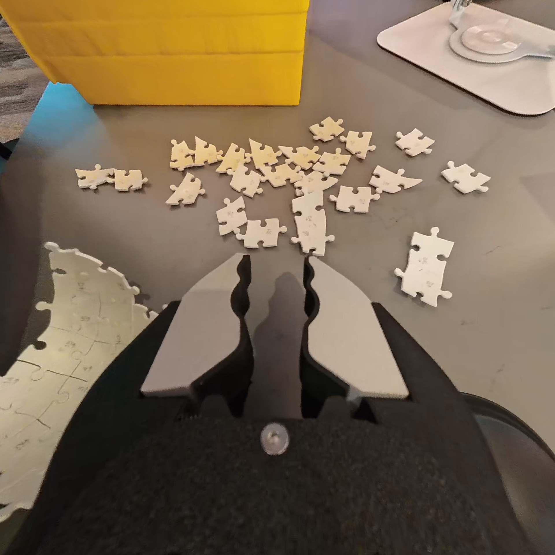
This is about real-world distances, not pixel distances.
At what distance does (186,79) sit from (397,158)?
23.5 cm

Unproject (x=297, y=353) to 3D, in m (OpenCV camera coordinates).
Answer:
(0.013, 0.051, 0.155)

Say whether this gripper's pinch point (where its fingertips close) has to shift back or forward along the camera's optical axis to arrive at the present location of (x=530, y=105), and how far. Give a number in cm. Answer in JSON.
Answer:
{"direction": "forward", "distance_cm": 9.1}

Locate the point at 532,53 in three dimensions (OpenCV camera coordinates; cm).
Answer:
(28.6, -25.1, 26.1)

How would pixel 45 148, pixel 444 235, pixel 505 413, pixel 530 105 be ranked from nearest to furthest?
pixel 505 413, pixel 444 235, pixel 530 105, pixel 45 148

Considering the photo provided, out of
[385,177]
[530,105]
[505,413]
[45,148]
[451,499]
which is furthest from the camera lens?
[45,148]

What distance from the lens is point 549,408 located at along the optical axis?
0.133 metres

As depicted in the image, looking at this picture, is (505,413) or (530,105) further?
(530,105)

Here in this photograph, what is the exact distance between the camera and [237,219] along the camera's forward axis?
0.663 ft

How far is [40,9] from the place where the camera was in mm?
206

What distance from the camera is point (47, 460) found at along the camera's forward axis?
4.69 inches

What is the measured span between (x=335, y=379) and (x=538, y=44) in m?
0.459

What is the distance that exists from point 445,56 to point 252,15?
0.796 feet

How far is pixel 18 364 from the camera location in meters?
0.142

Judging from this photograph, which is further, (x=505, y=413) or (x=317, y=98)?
(x=317, y=98)

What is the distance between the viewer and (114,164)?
24.5 cm

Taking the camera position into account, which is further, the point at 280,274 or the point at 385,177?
the point at 385,177

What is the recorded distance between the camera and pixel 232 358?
0.229ft

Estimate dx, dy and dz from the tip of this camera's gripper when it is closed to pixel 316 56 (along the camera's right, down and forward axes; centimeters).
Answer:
(5.2, -28.0, 16.3)

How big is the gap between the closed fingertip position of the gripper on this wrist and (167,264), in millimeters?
101

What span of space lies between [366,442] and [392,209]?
0.633 feet

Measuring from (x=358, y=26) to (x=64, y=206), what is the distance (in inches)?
17.53

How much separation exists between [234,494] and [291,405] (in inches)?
4.32

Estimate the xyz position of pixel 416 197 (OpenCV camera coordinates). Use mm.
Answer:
(121, -69, 201)

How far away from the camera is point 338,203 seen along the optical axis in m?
0.201

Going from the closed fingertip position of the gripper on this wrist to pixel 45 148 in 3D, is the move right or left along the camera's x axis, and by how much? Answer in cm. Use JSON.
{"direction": "left", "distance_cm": 26.2}

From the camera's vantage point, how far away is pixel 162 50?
0.227 metres
